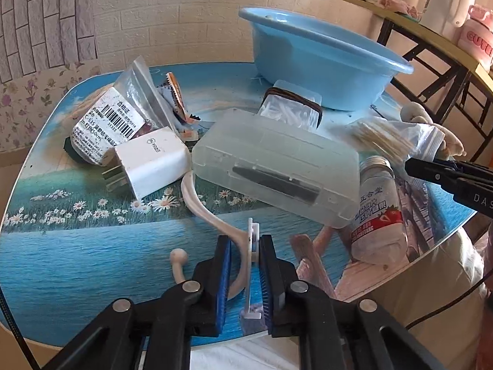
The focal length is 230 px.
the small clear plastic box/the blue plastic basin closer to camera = small clear plastic box
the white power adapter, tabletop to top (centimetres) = 3
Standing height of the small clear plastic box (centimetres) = 3
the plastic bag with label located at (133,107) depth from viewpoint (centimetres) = 15
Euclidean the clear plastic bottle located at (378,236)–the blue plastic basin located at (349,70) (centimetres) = 17
